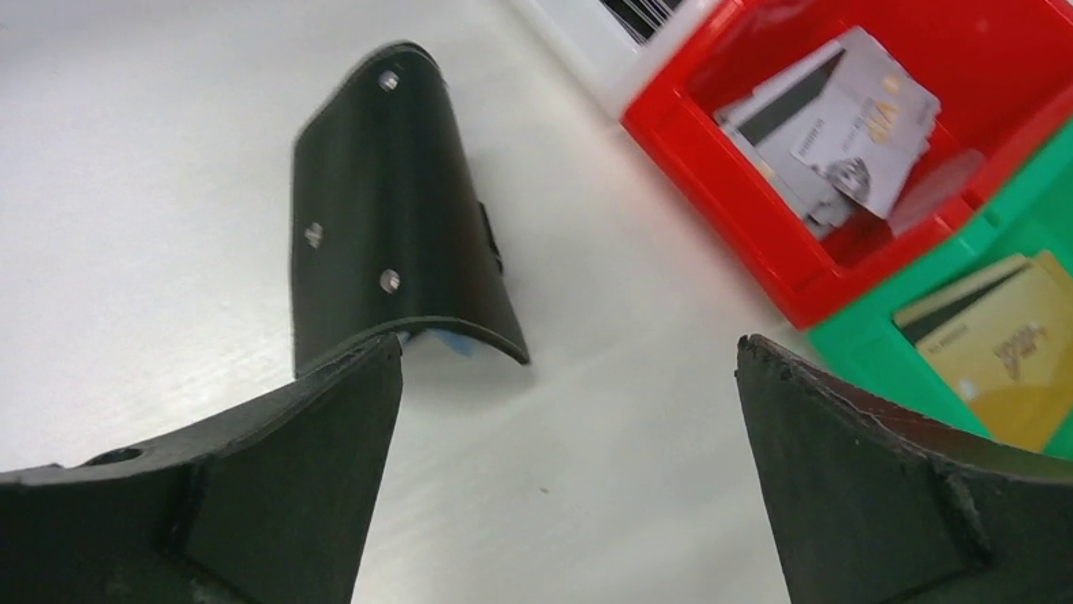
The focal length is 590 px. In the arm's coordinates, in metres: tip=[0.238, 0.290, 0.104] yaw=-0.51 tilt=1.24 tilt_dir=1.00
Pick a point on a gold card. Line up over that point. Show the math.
Gold card: pixel (1019, 353)
Spot straight below the gripper: (525, 399)
Error right in the picture ≈ 0.223 m
Error up in the picture ≈ 0.025 m
Picture right, in the arm's axes = (cos(yaw), sin(yaw)) = (cos(-0.51), sin(-0.51)) = (0.873, -0.488)
Picture up, in the arm's axes = (-sin(yaw), cos(yaw)) = (0.488, 0.873)
Move = error right × picture right + error up × picture up = 0.223 × (0.873, -0.488) + 0.025 × (0.488, 0.873) = (0.207, -0.087) m
New position = tip + move = (0.238, 0.290) + (0.207, -0.087) = (0.445, 0.203) m
Distance to move = √(0.207² + (-0.087)²) = 0.225 m
Lined up before moving (within 0.02 m)? 0.225 ≥ 0.02, so no
